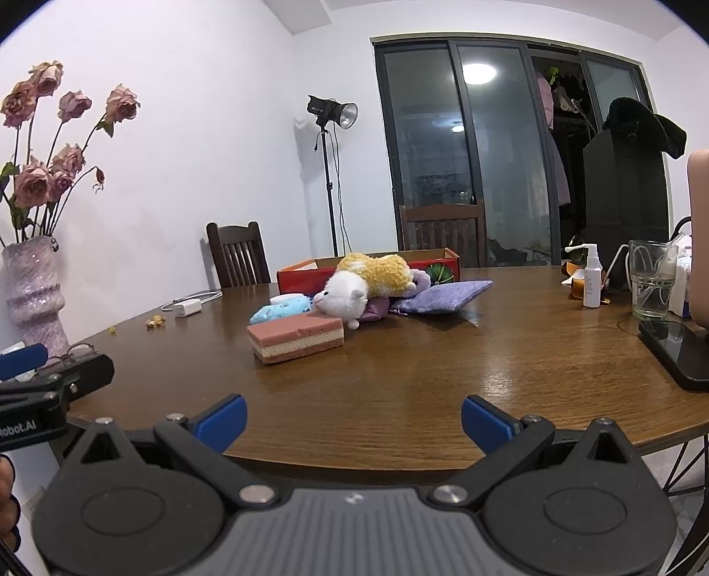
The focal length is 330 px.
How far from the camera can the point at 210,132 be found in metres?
1.096

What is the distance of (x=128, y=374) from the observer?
36.0cm

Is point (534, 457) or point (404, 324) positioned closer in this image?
point (534, 457)

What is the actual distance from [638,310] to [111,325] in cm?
111.4

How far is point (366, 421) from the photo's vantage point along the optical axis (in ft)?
0.761

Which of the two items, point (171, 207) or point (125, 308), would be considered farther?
point (171, 207)

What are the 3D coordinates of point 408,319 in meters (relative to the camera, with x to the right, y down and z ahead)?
(0.073, -0.001, 0.466)

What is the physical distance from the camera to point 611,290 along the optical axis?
0.493m

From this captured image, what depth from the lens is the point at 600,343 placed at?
0.967 feet

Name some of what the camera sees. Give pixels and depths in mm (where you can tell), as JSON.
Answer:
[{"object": "phone", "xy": [678, 352]}, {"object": "glass", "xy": [652, 282]}, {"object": "charger", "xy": [186, 307], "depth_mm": 671}, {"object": "light blue plush", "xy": [279, 310]}, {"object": "red box", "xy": [306, 277], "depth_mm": 590}, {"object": "pump bottle", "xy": [592, 277], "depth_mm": 403}]

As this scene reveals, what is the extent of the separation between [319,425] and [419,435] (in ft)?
0.241

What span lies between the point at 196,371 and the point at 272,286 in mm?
625

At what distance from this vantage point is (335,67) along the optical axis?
1.883 meters

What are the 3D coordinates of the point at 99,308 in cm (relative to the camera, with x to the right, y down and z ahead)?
(-65.9, -3.0, 65.4)

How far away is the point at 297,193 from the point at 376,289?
1.853m

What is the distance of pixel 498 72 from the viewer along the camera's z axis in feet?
5.780

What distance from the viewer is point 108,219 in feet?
2.189

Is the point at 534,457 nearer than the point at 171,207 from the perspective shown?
Yes
